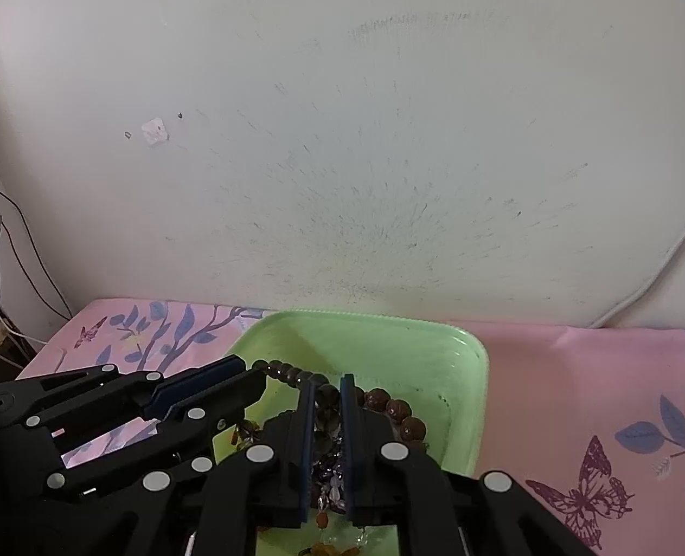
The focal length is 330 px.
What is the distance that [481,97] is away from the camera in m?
0.154

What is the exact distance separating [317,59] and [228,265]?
8.32 inches

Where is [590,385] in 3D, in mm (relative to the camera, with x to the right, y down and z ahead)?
(179, 71, 179)

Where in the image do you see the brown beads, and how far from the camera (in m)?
(378, 399), 0.204 m

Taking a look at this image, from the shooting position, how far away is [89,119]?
0.246m

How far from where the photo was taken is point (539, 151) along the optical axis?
0.158m

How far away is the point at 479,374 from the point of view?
16.3cm

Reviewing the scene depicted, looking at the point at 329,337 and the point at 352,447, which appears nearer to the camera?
the point at 352,447

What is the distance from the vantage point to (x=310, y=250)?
0.872 ft

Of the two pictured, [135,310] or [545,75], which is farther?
[135,310]

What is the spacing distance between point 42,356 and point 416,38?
25.76 inches

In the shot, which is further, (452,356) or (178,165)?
(178,165)

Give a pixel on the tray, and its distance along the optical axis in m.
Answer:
(481,372), 0.163 m

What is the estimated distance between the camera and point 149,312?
1.324 feet

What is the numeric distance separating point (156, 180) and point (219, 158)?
8.7cm

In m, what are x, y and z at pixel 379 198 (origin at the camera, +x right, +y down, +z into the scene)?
(0.025, -0.053, 0.217)

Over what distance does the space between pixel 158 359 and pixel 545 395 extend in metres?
0.367

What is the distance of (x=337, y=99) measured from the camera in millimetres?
184

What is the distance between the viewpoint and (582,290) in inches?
7.65
